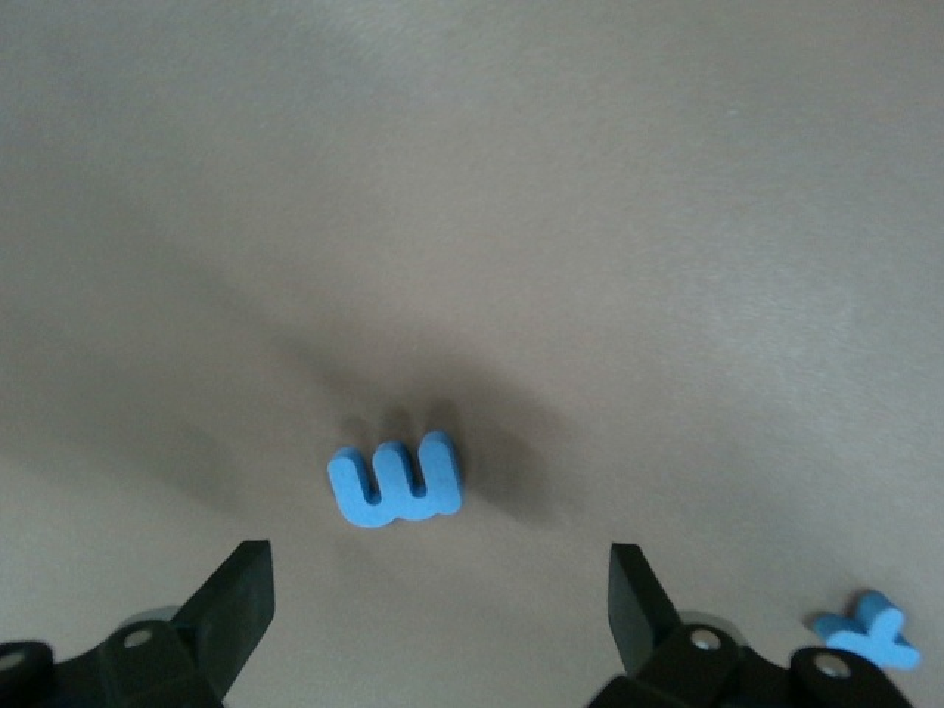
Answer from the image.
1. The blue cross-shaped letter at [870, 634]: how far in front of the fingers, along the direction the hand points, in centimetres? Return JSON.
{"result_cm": 1.3}
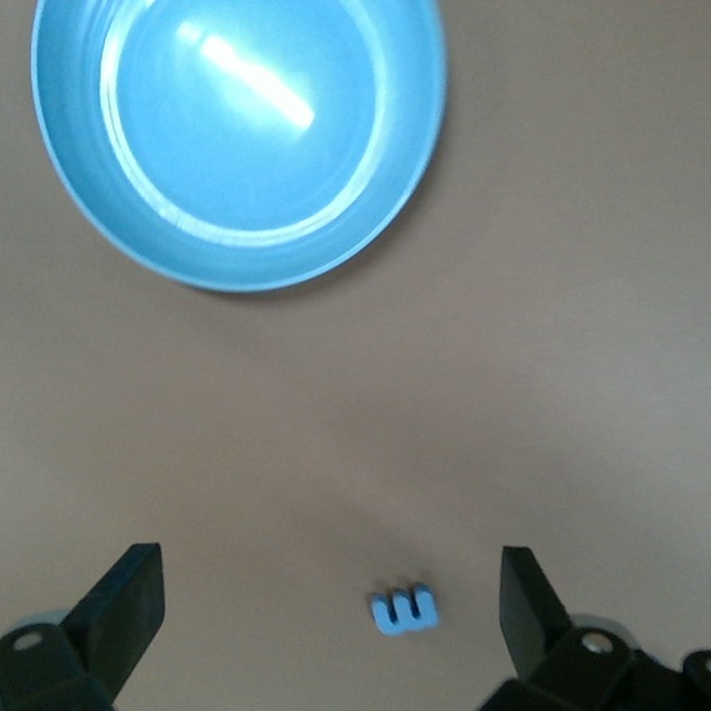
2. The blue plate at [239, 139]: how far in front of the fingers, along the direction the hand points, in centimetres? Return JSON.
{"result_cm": 14.8}
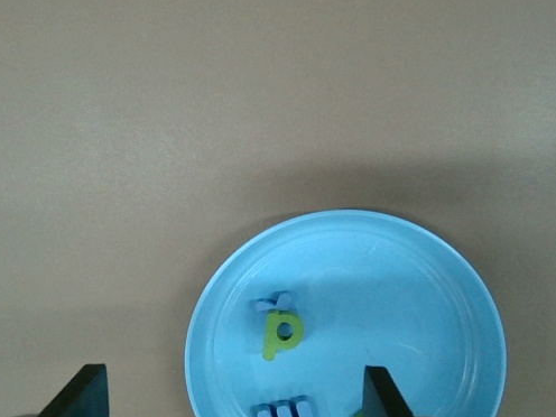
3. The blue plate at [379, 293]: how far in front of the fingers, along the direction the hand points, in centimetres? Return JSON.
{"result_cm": 12.4}
